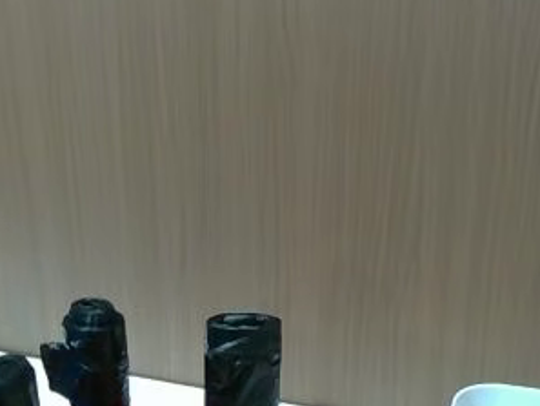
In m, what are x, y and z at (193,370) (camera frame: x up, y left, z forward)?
(-0.158, 0.072, 0.670)

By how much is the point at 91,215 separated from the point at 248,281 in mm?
158

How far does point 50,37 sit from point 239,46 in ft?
0.570

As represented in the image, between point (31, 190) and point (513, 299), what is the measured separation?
440 mm

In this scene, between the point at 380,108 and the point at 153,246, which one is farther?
the point at 153,246

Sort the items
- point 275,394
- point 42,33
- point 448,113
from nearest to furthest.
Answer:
1. point 275,394
2. point 448,113
3. point 42,33

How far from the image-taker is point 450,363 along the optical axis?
23.29 inches

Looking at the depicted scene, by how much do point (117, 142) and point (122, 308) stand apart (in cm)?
15.9

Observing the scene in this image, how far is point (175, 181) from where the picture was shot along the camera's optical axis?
0.625 m

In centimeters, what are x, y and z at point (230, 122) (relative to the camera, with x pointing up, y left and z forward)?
(6.6, 3.3, 59.5)

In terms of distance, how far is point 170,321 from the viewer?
0.665 metres

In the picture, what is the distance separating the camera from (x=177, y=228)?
63.6 centimetres

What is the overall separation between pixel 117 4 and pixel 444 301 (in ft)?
1.190

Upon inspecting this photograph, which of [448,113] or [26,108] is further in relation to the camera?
[26,108]

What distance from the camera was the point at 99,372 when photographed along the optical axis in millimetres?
442

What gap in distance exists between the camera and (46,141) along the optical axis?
65.4cm

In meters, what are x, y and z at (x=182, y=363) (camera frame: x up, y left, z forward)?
(-0.152, 0.082, 0.673)

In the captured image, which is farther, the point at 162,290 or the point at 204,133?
the point at 162,290

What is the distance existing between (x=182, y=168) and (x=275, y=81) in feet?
0.372

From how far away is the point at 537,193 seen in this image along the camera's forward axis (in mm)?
535

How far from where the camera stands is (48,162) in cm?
66.0

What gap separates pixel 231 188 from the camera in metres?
0.611

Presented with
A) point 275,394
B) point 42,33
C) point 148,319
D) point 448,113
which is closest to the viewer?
point 275,394
